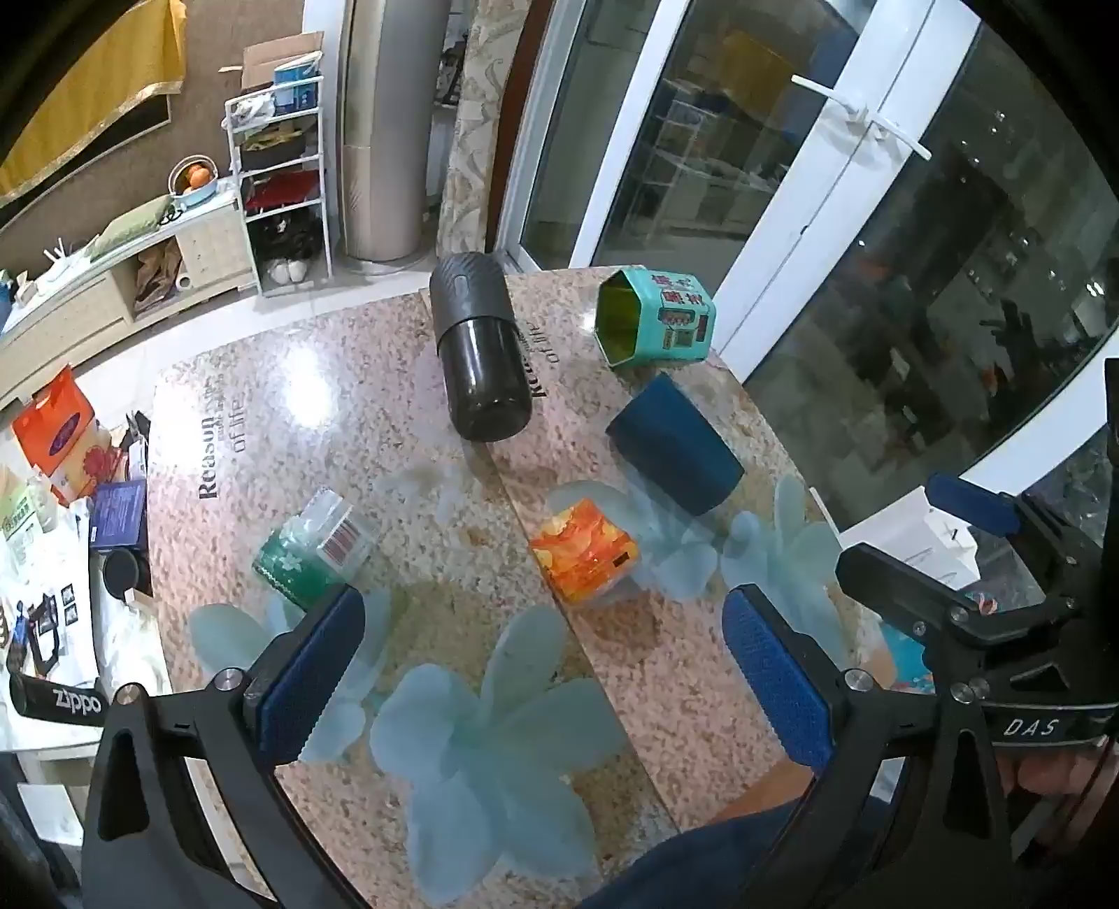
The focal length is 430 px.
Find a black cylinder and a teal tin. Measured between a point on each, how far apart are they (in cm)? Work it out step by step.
Black cylinder: pixel (472, 310), depth: about 34.4 cm
Teal tin: pixel (650, 314), depth: about 37.4 cm
Gap in the image plane: about 15.9 cm
Depth gap = 37.4 - 34.4 = 3.0 cm
Straight-line distance = sqrt(gap in the image plane^2 + depth gap^2) = sqrt(15.9^2 + 3.0^2) = 16.2 cm
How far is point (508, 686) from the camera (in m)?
0.278
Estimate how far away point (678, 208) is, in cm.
193.1
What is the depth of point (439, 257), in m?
1.579
